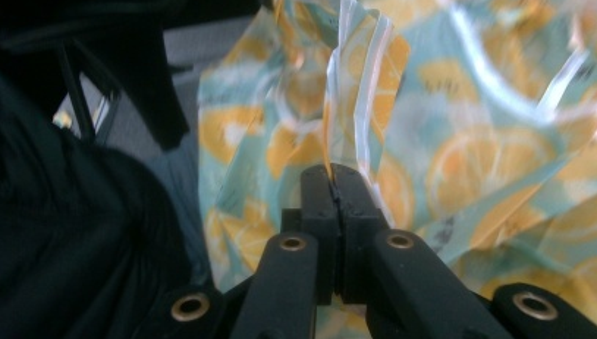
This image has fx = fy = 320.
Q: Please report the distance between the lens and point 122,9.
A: The camera is 34.8 centimetres from point 122,9.
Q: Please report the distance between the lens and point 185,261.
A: The camera is 29.1 centimetres from point 185,261.
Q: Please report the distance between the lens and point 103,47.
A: The camera is 39.9 centimetres from point 103,47.
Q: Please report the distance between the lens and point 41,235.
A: The camera is 19.9 centimetres from point 41,235.
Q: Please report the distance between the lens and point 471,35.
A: The camera is 19.4 centimetres from point 471,35.
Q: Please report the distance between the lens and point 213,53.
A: The camera is 149.7 centimetres from point 213,53.
